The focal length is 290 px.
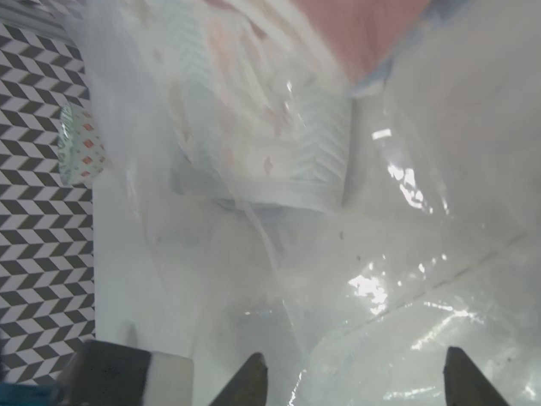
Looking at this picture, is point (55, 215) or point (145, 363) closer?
point (145, 363)

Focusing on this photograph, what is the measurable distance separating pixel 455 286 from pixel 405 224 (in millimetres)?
35

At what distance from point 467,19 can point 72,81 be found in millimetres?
750

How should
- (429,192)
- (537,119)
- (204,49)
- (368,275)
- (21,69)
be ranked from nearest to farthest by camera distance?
(537,119)
(429,192)
(368,275)
(204,49)
(21,69)

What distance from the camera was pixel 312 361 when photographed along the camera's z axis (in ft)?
0.614

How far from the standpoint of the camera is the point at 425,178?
0.130m

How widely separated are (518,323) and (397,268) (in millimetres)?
54

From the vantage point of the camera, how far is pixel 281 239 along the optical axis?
20.4 centimetres

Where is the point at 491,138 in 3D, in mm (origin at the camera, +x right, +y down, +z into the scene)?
(95, -26, 109)

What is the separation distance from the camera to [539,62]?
0.315ft

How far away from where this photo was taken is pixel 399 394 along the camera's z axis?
143 millimetres

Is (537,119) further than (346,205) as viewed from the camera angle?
No

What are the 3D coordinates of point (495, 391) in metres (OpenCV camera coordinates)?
(0.054, 0.042, 0.062)

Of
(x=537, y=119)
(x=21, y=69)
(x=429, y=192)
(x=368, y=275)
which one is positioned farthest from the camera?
(x=21, y=69)

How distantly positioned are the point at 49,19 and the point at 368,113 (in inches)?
28.39

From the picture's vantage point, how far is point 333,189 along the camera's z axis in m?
0.166

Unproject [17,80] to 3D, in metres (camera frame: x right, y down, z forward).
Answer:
(-0.459, -0.213, 0.618)

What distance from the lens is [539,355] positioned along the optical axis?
9.9 centimetres

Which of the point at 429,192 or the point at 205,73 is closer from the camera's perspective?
the point at 429,192

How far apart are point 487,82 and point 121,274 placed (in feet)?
1.667

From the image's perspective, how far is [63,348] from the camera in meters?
0.637

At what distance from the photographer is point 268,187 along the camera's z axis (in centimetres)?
19.4

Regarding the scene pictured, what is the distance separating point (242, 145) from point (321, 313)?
0.118 meters
